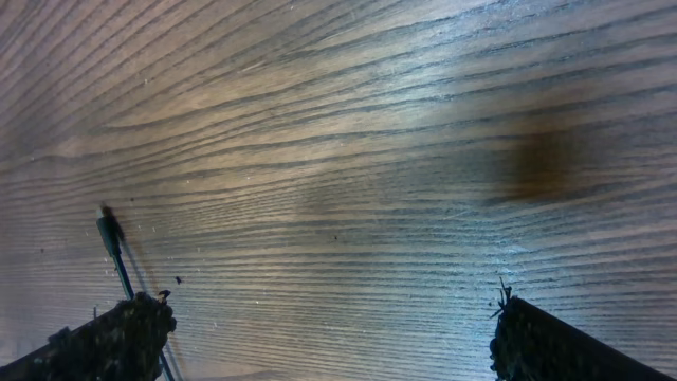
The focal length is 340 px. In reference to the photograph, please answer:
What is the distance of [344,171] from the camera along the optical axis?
149 millimetres

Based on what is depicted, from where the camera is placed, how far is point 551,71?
10.9 centimetres

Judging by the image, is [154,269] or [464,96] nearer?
[464,96]

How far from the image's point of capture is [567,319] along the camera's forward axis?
13.0cm

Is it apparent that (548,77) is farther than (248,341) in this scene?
No

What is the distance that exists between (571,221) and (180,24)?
0.184 metres

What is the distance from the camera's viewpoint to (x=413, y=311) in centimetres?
15.5

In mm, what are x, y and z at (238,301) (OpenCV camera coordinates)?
(-56, 65, 199)

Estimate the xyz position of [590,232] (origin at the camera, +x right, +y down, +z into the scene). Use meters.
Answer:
(0.089, 0.015, 0.118)

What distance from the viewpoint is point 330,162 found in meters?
0.150

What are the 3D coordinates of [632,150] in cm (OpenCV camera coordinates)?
(9.3, -1.2, 10.7)

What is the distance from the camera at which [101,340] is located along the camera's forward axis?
0.068m

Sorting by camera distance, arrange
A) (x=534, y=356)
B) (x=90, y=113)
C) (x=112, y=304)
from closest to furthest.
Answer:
1. (x=534, y=356)
2. (x=90, y=113)
3. (x=112, y=304)

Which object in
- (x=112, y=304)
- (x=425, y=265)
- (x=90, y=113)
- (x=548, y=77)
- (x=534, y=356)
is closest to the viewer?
(x=534, y=356)

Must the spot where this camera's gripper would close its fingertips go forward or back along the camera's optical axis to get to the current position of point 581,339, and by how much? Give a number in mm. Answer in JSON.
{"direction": "back", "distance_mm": 26}

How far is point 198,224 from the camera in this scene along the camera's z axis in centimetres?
19.4

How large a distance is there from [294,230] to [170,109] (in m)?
0.090

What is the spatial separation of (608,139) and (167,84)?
188 millimetres

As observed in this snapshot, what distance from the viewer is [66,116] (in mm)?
213

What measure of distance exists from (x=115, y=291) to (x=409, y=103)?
24.8cm

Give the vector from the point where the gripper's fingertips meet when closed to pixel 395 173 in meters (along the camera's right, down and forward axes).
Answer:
(0.024, -0.041, 0.045)

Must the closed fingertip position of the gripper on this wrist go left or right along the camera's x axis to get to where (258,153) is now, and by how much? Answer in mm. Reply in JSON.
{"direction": "left", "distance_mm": 36}

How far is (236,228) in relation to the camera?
183 millimetres

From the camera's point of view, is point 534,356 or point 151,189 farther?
point 151,189

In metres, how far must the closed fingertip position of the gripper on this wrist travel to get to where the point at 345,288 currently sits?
0.073

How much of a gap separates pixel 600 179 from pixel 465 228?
46 millimetres

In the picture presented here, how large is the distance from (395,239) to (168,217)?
0.445 feet
